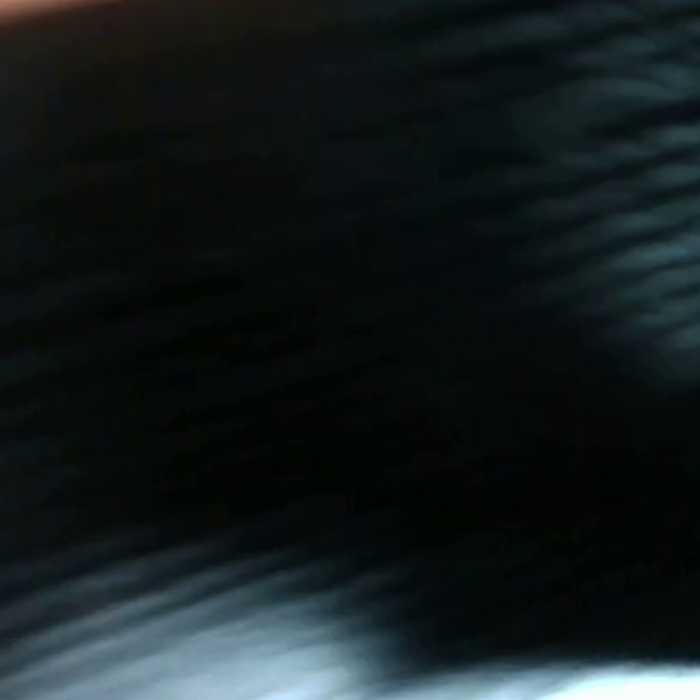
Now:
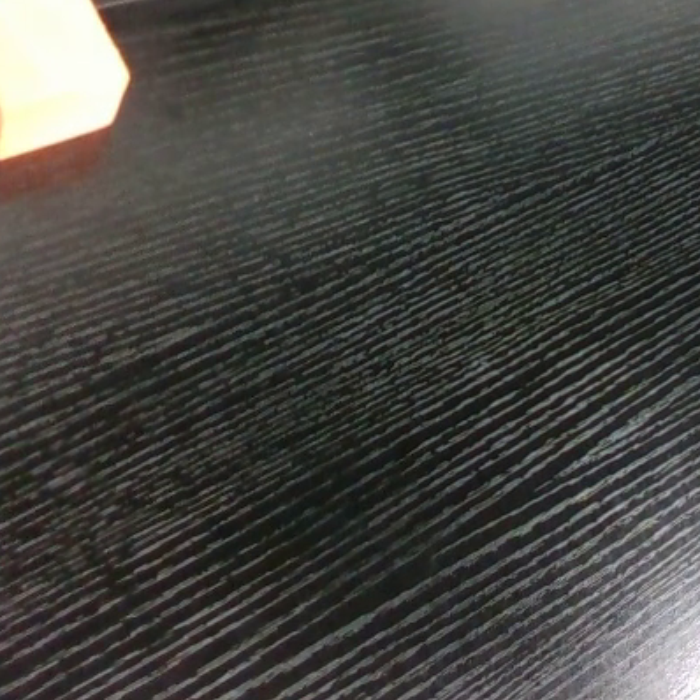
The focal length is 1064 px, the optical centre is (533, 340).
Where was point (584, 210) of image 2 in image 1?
out of view
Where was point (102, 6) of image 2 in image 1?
out of view
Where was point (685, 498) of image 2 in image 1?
out of view
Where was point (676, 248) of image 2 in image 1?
out of view
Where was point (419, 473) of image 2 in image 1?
out of view
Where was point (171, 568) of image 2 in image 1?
out of view
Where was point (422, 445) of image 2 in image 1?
out of view
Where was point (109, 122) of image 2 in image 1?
out of view
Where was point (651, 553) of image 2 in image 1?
out of view
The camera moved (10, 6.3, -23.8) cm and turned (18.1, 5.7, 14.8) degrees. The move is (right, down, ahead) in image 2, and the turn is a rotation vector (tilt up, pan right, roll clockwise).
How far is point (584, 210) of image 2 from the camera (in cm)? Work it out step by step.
Same point in image 1: out of view, so can't triangulate
Depth by eye ~ 42.2 cm
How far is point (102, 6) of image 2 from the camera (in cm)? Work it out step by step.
Same point in image 1: out of view, so can't triangulate
Depth by eye ~ 34.7 cm
